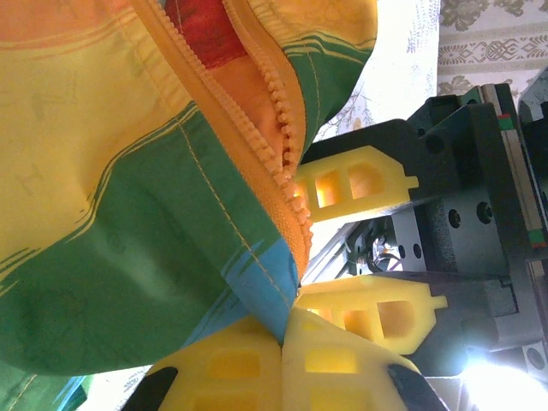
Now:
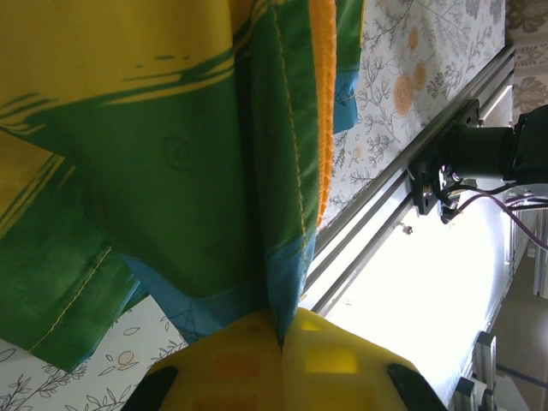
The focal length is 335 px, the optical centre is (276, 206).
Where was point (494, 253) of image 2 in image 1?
hidden
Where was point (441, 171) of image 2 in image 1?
[375, 243]
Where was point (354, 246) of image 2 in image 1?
hidden
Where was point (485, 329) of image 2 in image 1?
hidden
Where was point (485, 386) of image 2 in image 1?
out of view
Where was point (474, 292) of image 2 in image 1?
hidden
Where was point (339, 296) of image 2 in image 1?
hidden
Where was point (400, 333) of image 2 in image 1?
hidden
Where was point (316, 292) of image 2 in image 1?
hidden
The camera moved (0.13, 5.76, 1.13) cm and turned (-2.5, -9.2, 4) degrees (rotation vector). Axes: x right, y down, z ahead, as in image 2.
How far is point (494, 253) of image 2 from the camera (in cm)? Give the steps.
Match in image 1: hidden, so can't triangulate
Estimated depth ≈ 69.1 cm
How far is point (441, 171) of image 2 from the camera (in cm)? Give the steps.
Match in image 1: (375, 243)
Lens distortion: small
With the camera's turn undone = (375, 243) rotated by (2.5, 9.2, -4) degrees = (438, 221)
Shift in y = 221 - 171 = 50 px
Pixels from centre = 221 - 206 = 15 px
Depth = (focal length · move down - pixels from centre · move ahead) / shift = (335 · 5.76 - 15 · 1.13) / 50 = (1929.6 - 16.95) / 50 = 1912.65 / 50 = 38.3 cm
